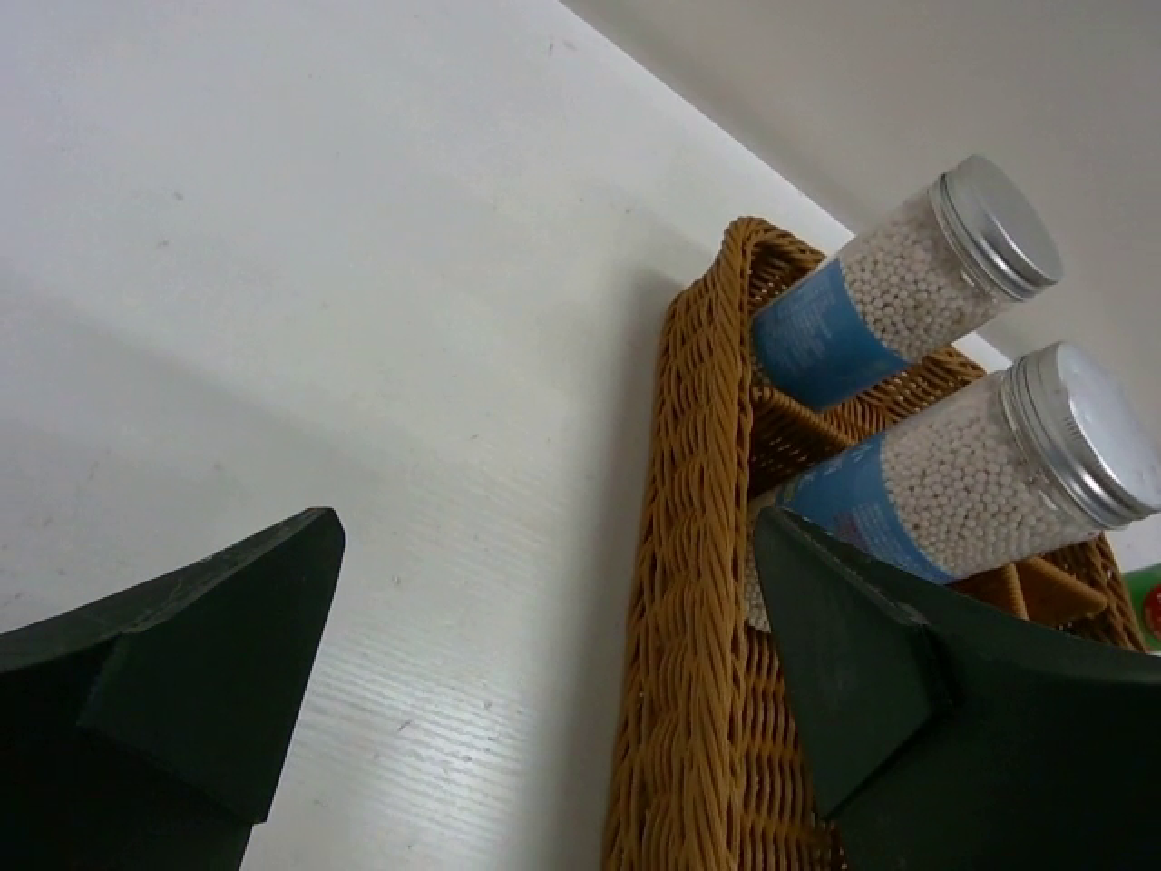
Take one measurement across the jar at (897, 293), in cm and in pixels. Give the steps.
Actual size ≈ 5.4 cm
Edge pixels: (861, 234), (932, 349)
Apparent size = √((932 - 861)² + (349 - 234)²) = 135 px
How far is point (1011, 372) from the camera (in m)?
0.22
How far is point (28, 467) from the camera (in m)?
0.20
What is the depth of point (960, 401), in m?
0.23
